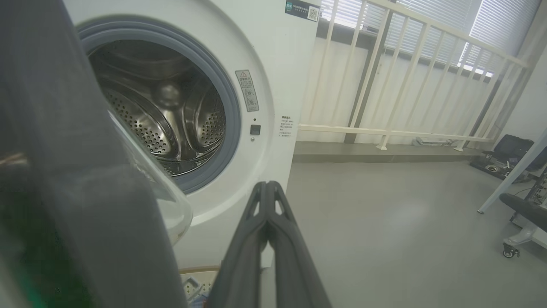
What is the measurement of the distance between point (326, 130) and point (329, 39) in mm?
601

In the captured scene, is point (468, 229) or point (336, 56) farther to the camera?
point (336, 56)

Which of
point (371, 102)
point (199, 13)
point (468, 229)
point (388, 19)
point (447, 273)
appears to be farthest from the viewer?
point (371, 102)

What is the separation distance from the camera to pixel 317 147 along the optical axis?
1619 millimetres

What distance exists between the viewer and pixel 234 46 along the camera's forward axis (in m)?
0.37

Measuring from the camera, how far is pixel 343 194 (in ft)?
3.84

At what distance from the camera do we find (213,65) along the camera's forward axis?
0.37 metres

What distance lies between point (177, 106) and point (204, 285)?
52.3 cm

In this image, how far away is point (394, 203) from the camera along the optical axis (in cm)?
115.7

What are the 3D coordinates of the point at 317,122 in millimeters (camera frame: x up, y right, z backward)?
(324, 327, -1578)

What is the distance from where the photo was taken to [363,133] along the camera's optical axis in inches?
69.61

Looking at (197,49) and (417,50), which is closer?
(197,49)

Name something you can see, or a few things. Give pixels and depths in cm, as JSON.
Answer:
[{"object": "white railing", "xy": [385, 76], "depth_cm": 151.5}]

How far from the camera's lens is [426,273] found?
2.465ft

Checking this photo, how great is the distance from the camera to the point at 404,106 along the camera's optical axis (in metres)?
1.65

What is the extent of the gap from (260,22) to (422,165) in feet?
6.25

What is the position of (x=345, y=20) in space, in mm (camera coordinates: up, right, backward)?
(912, 445, -1287)

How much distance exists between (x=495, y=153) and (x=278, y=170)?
2.35m
